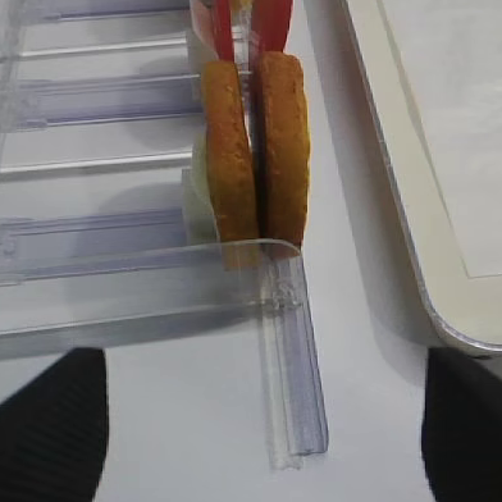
sideways and up-down gripper shift to the brown domed bun at (x=281, y=97) = 8 mm right, then 33 mm up
